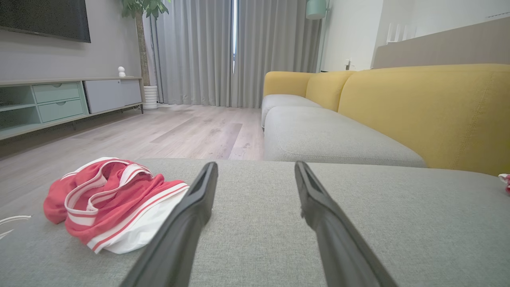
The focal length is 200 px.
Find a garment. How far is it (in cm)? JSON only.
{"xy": [114, 201], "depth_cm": 26.8}
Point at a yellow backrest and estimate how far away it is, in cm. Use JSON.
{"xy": [436, 107], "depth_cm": 71.2}
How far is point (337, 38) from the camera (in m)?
2.563
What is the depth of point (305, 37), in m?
3.346
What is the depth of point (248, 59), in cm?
348.2
